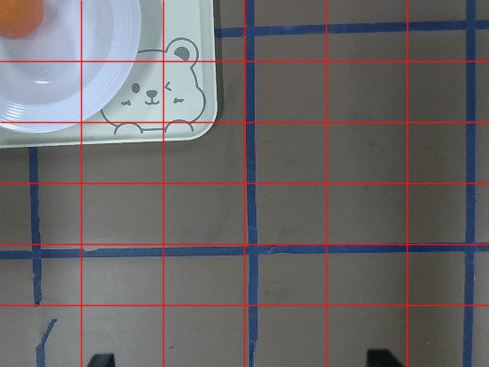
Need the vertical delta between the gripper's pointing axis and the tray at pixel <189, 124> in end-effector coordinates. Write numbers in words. One hundred twenty-eight millimetres up.
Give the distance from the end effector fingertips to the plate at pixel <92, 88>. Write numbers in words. Three hundred seventy-six millimetres.
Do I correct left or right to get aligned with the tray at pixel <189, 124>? Left.
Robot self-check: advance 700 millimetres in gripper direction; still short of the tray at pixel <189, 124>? No.
